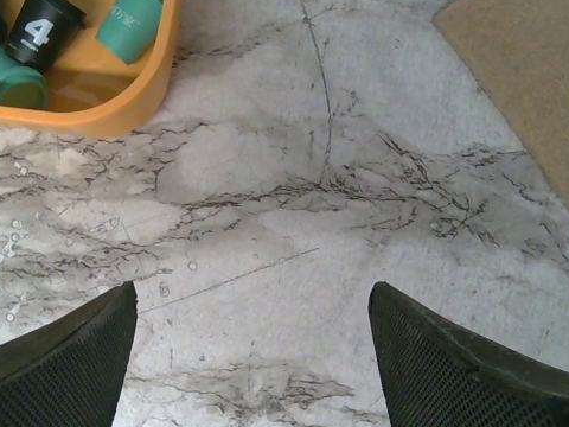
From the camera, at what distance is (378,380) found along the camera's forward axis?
10.63 inches

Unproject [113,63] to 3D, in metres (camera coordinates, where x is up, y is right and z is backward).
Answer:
(0.091, -0.104, -0.283)

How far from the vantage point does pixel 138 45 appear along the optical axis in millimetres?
266

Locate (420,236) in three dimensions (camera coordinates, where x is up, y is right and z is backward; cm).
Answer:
(-1.4, 8.1, -28.4)

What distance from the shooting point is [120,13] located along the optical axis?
25.9cm

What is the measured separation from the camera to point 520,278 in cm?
28.4

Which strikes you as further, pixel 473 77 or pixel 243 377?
pixel 473 77

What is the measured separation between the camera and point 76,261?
269 millimetres

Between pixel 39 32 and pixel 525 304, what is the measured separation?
321 mm

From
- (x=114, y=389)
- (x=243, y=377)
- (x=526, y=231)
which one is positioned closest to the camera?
(x=114, y=389)

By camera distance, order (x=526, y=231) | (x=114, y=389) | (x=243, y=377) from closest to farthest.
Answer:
(x=114, y=389)
(x=243, y=377)
(x=526, y=231)

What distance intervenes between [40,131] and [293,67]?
0.524 ft

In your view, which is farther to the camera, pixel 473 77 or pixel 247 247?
pixel 473 77

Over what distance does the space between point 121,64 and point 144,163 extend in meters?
0.06

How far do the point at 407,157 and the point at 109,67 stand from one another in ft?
0.62

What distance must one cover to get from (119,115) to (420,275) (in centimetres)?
19.1

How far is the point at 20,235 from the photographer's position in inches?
10.59

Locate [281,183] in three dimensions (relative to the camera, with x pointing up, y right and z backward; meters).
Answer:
(0.018, -0.002, -0.283)

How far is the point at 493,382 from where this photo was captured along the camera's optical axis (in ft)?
0.24

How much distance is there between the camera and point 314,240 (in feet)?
0.92

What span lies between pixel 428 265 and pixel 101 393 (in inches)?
8.46

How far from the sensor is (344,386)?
268mm

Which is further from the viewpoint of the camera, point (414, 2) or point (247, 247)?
point (414, 2)
